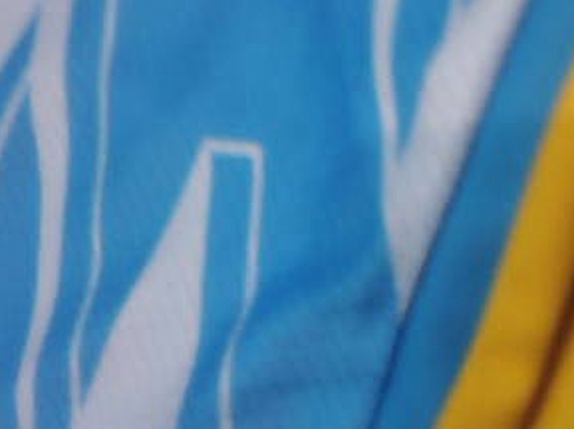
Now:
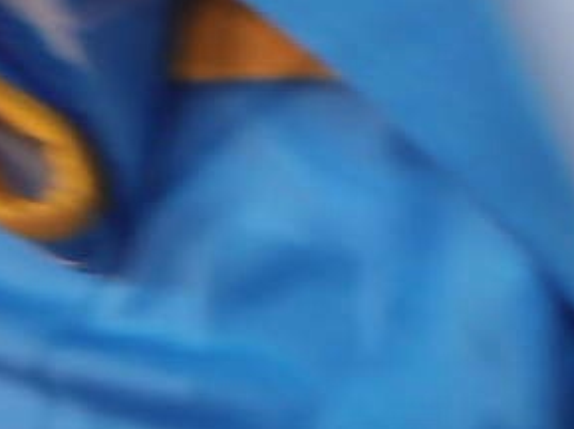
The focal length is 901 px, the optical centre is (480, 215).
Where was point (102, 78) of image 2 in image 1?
out of view
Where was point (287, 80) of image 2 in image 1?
out of view
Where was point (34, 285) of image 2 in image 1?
out of view
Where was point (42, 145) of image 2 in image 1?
out of view
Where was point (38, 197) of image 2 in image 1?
out of view
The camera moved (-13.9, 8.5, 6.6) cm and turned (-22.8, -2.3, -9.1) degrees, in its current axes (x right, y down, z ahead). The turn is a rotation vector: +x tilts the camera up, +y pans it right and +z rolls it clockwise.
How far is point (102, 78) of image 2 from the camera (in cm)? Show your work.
Same point in image 1: out of view, so can't triangulate
Estimated depth ≈ 14.2 cm
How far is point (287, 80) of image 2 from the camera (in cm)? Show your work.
Same point in image 1: out of view, so can't triangulate
Estimated depth ≈ 14.4 cm
